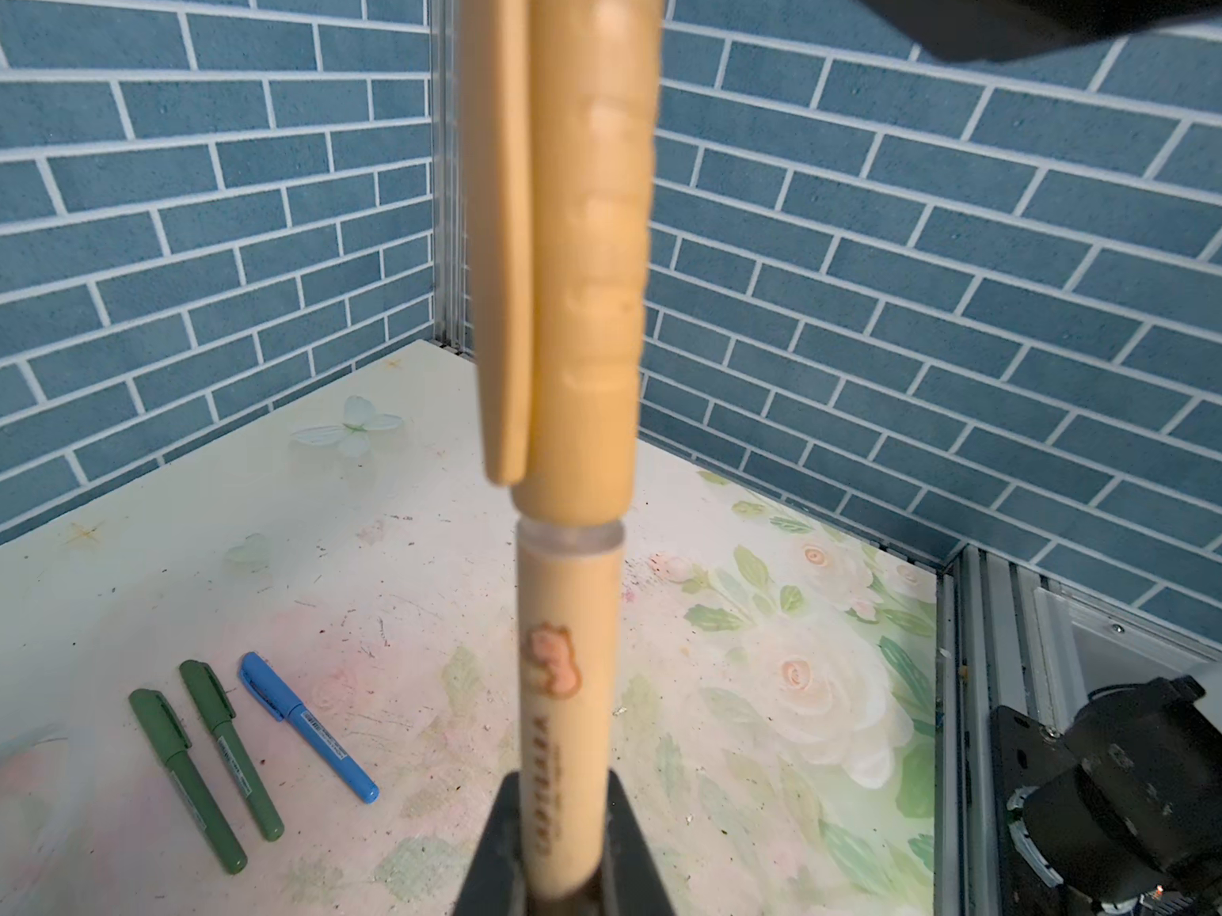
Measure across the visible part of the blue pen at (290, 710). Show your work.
Actual span ≈ 13.7 cm
Edge pixels: (242, 659), (374, 800)
Apparent span = √((374 − 242)² + (800 − 659)²) = 193 px
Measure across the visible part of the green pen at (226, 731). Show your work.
Actual span ≈ 13.7 cm
Edge pixels: (190, 659), (279, 837)
Apparent span = √((279 − 190)² + (837 − 659)²) = 199 px
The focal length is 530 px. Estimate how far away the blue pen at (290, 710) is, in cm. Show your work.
Distance = focal length × actual span / apparent span = 530 × 13.7 / 193 = 37.6 cm
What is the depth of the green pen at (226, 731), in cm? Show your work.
Distance = focal length × actual span / apparent span = 530 × 13.7 / 199 = 36.5 cm
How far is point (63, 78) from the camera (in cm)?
36.6
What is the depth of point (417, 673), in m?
0.40
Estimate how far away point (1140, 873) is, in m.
0.29
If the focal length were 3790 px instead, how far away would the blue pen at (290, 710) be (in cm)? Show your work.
Distance = focal length × actual span / apparent span = 3790 × 13.7 / 193 = 269.0 cm
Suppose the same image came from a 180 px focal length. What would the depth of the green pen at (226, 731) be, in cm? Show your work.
Distance = focal length × actual span / apparent span = 180 × 13.7 / 199 = 12.4 cm
